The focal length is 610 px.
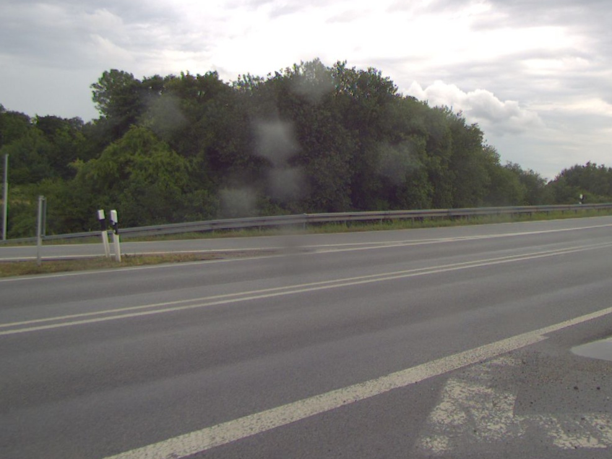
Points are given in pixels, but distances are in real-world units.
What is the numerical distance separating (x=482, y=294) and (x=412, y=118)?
119ft

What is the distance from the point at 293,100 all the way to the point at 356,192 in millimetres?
10607

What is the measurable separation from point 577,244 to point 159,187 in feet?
69.0

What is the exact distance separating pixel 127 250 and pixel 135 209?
60.3ft

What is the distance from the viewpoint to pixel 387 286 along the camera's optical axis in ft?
28.9

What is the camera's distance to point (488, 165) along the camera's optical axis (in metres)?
60.3

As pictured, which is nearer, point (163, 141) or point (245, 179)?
point (163, 141)

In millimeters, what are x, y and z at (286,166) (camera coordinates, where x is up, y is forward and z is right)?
(3542, 35655, -1162)

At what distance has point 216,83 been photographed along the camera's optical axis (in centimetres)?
3651

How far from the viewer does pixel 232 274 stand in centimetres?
1001

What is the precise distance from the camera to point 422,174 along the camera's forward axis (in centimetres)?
4219

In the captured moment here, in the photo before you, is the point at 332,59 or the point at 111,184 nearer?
the point at 111,184

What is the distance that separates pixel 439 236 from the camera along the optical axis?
18.2 metres

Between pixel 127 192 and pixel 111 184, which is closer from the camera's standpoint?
pixel 127 192

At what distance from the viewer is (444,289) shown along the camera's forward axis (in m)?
8.50

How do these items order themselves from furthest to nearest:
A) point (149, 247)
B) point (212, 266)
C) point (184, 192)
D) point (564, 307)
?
point (184, 192) → point (149, 247) → point (212, 266) → point (564, 307)

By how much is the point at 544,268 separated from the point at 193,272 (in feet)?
20.2

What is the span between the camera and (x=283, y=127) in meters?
34.4

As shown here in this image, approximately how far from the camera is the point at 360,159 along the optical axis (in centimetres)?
3918

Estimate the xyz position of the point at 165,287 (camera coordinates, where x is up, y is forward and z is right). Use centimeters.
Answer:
(-84, 935, -214)

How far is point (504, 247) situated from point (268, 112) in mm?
21654

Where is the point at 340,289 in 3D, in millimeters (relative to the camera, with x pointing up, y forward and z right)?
(-792, 8531, 479)

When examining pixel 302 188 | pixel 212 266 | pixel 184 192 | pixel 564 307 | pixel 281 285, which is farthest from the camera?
pixel 302 188
